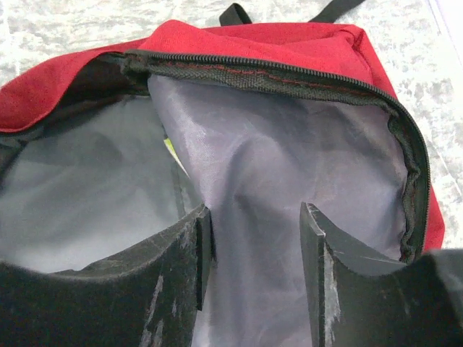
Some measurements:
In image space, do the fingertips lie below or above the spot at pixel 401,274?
Above.
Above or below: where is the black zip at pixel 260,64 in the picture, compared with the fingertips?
Above.
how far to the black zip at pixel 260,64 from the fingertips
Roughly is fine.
7 cm.
